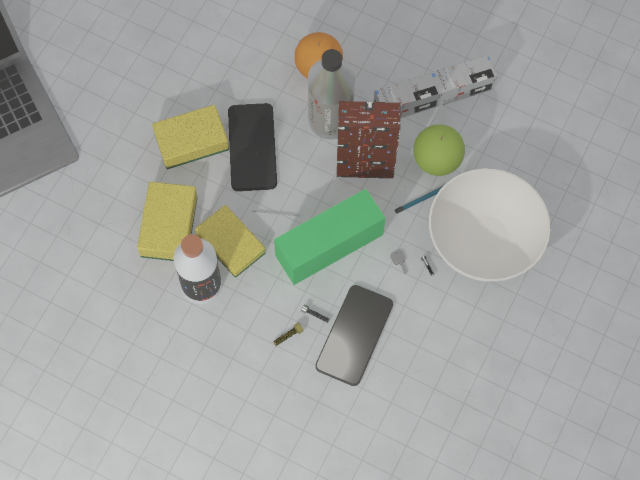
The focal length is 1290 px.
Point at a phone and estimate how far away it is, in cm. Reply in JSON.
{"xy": [354, 335], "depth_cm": 189.0}
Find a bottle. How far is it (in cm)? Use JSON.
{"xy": [328, 92], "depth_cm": 188.2}
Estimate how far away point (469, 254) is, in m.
1.94
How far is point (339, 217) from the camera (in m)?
1.89
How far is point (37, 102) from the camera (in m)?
2.02
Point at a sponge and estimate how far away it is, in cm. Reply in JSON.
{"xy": [166, 219], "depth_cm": 192.4}
